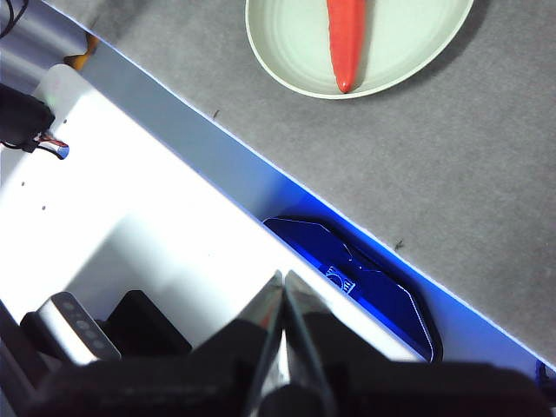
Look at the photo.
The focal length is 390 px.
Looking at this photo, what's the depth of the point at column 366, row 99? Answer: 13.5 inches
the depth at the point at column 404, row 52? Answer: 13.0 inches
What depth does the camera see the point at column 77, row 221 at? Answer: 17.3 inches
